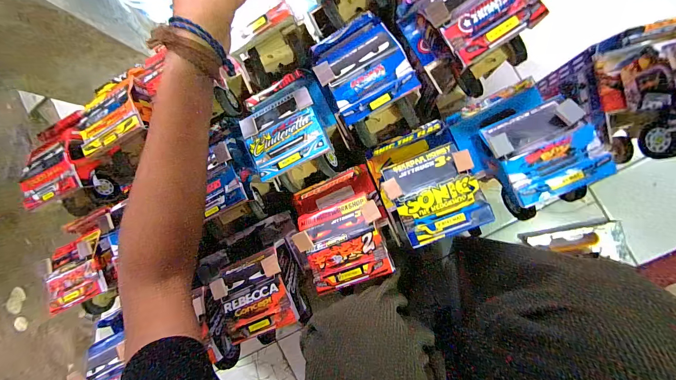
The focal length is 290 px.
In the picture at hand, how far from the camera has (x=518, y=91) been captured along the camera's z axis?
0.372m

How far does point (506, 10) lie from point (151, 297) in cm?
48.2

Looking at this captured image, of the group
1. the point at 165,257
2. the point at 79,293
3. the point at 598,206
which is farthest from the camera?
the point at 598,206

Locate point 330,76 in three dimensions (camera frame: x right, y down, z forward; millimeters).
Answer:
(-9, -143, 361)

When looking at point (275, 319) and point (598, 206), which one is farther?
point (598, 206)

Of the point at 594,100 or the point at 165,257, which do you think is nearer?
the point at 165,257

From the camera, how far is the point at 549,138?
32.3 centimetres

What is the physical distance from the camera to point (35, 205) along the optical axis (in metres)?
0.443

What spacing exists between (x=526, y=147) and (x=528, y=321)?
13.47 inches

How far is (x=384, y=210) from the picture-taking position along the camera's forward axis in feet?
1.433

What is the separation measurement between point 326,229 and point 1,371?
1246 millimetres

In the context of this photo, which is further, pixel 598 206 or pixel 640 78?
pixel 598 206

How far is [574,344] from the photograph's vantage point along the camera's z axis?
16.96 inches

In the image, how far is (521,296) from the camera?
510 mm

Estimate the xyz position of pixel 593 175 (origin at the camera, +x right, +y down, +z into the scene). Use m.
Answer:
(0.274, -0.015, 0.307)

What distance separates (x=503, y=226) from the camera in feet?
2.155

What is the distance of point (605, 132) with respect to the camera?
39.1 centimetres

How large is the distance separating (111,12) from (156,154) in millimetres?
605

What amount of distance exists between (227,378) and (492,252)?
68.7 cm

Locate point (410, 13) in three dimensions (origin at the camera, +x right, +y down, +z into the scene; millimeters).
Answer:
(103, -250, 406)

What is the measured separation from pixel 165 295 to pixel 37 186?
354 millimetres

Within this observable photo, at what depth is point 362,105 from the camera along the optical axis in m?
0.350

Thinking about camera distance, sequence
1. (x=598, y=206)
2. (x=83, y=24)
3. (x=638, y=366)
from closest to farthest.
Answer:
(x=638, y=366)
(x=83, y=24)
(x=598, y=206)
